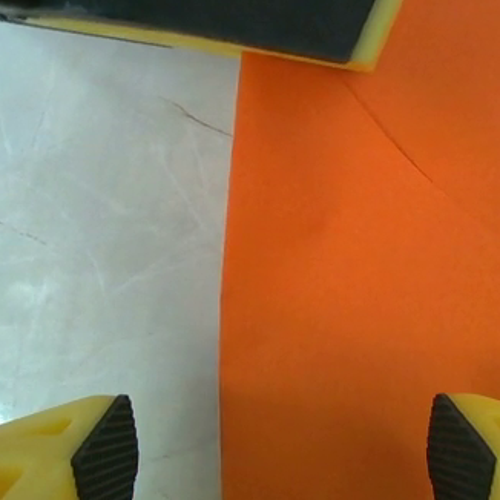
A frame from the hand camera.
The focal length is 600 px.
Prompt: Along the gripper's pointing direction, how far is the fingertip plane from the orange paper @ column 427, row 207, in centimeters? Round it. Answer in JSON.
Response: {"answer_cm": 4}

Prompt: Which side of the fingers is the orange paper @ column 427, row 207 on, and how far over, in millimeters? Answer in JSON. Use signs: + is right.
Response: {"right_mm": 30}

